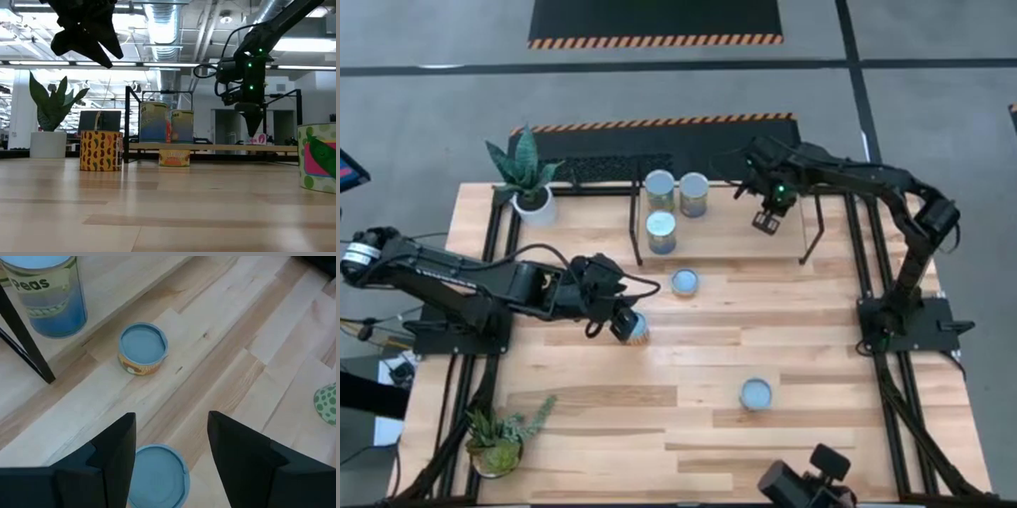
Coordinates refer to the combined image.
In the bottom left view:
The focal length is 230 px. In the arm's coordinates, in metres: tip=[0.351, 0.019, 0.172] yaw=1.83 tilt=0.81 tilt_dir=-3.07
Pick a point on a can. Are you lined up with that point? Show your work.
Can: at (159, 476)
Going straight down, the gripper lands at: (130, 463)
Offset right in the image ≈ 0.024 m
Offset up in the image ≈ -0.017 m
Image right, in the arm's axes = (cos(yaw), sin(yaw)) = (cos(1.83), sin(1.83)) = (-0.256, 0.967)
Image up, in the arm's axes = (-sin(yaw), cos(yaw)) = (-0.967, -0.256)
Move = offset right · image right + offset up · image up = 0.024 · (-0.256, 0.967) + (-0.017) · (-0.967, -0.256) = (0.010, 0.028) m
New position = tip + move = (0.351, 0.019) + (0.010, 0.028) = (0.361, 0.047) m
Distance to move = √(0.010² + 0.028²) = 0.030 m
Lined up (within 0.02 m)? 0.030 ≥ 0.02, so no
